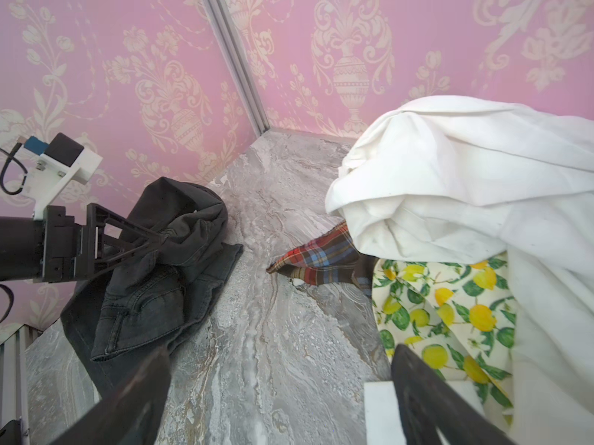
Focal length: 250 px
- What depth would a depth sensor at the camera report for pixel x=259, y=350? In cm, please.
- Around 32.5 centimetres
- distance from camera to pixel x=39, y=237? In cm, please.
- Around 21.8 centimetres
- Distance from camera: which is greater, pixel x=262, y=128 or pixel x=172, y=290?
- Pixel x=262, y=128
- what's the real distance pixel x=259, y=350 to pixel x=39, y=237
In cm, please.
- Around 26.4 centimetres
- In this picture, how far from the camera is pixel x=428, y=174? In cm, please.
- Around 19.6 centimetres
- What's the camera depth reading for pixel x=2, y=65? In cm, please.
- Around 36.3 centimetres
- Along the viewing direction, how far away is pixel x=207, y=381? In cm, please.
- Around 31.7 centimetres
